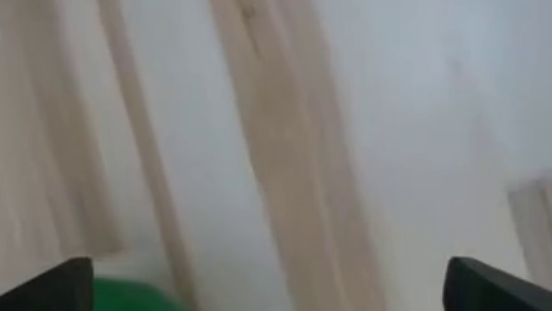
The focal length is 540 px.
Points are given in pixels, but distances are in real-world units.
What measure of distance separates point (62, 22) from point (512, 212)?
7.54 inches

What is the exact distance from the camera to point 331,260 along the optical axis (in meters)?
0.211

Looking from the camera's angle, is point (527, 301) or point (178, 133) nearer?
point (527, 301)

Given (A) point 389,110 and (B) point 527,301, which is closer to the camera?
(B) point 527,301

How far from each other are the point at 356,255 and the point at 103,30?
0.442ft

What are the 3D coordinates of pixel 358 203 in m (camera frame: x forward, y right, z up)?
(0.211, 0.031, -0.019)

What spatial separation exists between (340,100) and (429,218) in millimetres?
56

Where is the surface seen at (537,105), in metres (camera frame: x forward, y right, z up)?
(0.209, 0.096, 0.018)

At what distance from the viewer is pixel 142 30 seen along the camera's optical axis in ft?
0.702

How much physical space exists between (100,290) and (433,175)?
130 mm

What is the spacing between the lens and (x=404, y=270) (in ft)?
0.688

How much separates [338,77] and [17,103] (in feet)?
0.431

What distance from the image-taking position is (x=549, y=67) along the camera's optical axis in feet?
0.686

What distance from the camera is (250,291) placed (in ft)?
0.694

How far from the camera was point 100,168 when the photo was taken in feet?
0.702

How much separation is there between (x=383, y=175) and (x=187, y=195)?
7.7cm

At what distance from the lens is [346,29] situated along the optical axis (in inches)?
8.32

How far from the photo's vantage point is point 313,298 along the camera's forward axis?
0.691 feet

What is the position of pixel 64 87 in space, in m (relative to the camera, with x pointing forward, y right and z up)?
(0.215, -0.087, 0.028)

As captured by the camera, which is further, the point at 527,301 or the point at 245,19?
the point at 245,19

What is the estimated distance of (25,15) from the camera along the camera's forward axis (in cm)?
21.6
